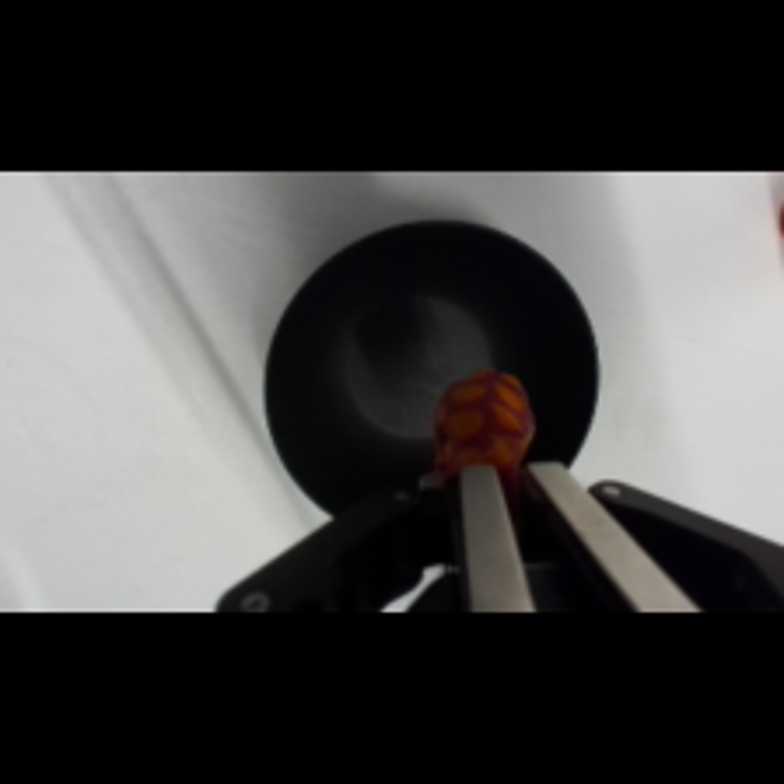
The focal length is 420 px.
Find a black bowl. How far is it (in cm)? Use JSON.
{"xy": [362, 358], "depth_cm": 27.3}
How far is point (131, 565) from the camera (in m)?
0.305
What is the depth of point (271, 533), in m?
0.305
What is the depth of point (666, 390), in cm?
29.4
